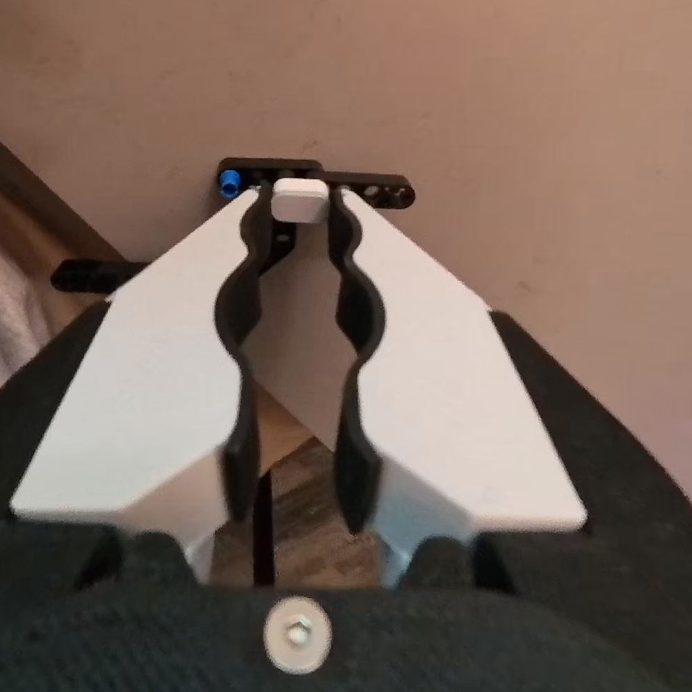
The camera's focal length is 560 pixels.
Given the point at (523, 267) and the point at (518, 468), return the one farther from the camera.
the point at (523, 267)
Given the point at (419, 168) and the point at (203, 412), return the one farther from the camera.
the point at (419, 168)
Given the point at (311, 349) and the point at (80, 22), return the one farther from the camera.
the point at (311, 349)
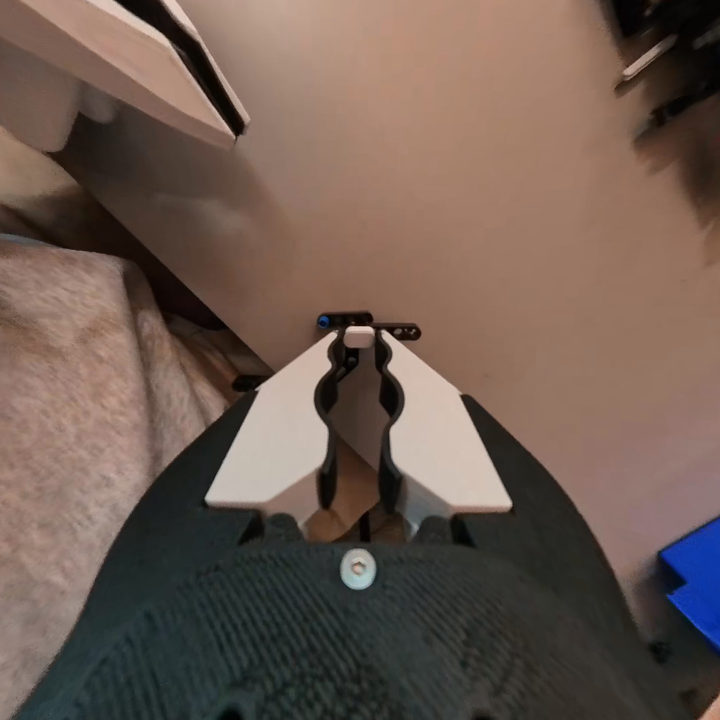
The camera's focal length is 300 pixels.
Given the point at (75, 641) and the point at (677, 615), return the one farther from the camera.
the point at (677, 615)
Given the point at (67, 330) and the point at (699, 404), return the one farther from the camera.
the point at (699, 404)
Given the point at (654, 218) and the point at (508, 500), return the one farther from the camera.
the point at (654, 218)
